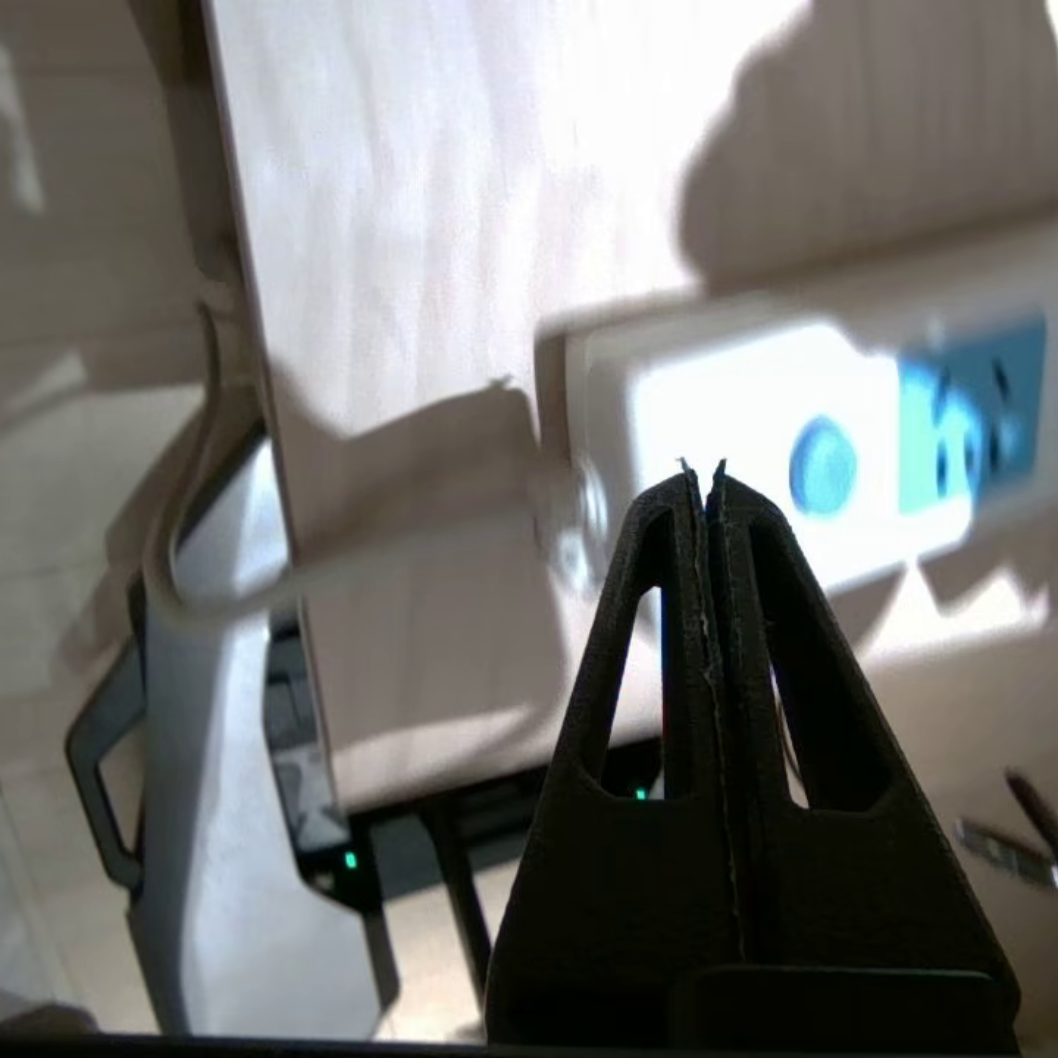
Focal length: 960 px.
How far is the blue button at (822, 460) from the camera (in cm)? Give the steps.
Actual span ≈ 1.9 cm
Opposite edges: (822, 413), (822, 517)
Span in the image = 517 − 413 = 104 px
Distance = focal length × actual span ÷ span in the image = 960 × 1.9 ÷ 104 = 17.5 cm
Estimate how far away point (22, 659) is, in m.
0.87
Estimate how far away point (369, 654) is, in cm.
18.7
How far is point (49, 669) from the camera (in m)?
0.89
